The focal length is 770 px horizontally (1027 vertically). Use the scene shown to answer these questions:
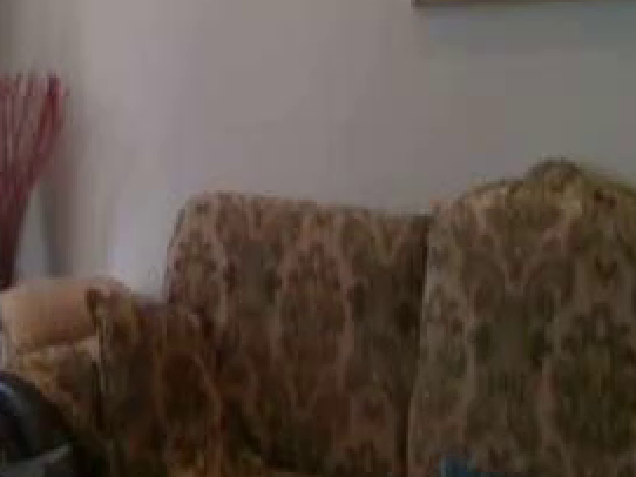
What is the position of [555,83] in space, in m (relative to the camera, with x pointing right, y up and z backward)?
(0.595, 0.299, -2.046)

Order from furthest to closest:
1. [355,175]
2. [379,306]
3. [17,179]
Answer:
1. [17,179]
2. [355,175]
3. [379,306]

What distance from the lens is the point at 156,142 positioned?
2.56 meters

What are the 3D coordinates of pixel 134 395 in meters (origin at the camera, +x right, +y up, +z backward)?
(-0.420, -0.268, -1.707)

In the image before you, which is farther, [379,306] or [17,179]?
[17,179]

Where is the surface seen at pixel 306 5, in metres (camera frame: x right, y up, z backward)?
(-0.042, 0.528, -2.315)

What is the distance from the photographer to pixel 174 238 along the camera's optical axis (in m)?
2.17

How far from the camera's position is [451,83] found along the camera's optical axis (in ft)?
7.05

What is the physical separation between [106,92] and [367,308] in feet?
4.05

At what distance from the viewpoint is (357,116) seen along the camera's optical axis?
7.422ft

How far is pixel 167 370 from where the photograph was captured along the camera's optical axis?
1780 millimetres

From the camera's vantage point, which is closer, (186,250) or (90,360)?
(90,360)

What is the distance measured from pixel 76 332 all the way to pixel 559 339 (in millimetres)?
1265

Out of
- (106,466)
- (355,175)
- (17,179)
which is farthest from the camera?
(17,179)

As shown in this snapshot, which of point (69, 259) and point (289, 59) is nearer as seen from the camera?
point (289, 59)

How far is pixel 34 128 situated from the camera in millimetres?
2676

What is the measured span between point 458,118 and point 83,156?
4.432 ft

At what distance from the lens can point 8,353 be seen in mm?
2084

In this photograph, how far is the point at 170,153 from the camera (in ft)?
8.33

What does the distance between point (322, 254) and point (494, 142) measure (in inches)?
20.33

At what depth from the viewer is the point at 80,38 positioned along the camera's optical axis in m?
2.68

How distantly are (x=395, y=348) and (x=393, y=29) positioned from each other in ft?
2.35

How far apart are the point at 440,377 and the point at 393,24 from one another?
2.597 ft
